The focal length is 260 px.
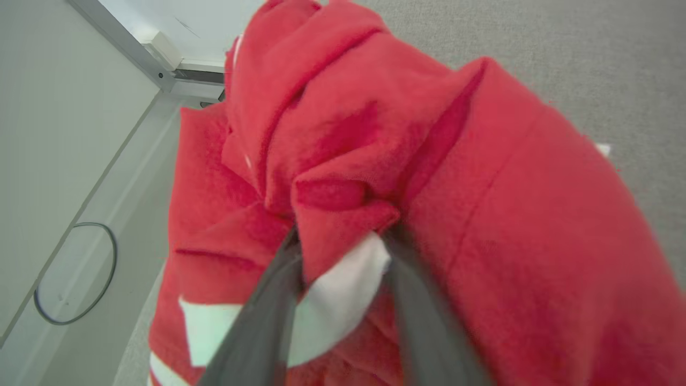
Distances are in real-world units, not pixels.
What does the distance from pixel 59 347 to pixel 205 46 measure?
692mm

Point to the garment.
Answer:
[483, 214]

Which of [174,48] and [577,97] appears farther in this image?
[174,48]

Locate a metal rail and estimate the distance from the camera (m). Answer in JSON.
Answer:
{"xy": [156, 64], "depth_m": 0.647}

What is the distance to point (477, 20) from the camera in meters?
0.178

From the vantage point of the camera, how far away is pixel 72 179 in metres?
0.552

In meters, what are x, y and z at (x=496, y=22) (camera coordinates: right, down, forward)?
(0.107, -0.128, 0.173)

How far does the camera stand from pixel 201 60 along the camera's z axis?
619 mm

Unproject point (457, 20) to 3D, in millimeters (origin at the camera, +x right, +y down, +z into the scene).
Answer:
(84, -136, 184)

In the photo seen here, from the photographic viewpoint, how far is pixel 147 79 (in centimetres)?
65.1

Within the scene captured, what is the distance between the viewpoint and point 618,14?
0.158 m

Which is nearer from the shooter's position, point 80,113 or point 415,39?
point 415,39

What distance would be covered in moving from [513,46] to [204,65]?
0.697 meters

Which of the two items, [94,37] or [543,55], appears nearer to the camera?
[543,55]

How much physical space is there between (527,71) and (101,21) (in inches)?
31.26

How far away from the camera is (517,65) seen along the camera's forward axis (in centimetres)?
15.4

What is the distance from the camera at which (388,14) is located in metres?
0.209

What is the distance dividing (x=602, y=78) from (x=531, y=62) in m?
0.039

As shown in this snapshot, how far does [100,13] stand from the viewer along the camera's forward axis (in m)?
0.510
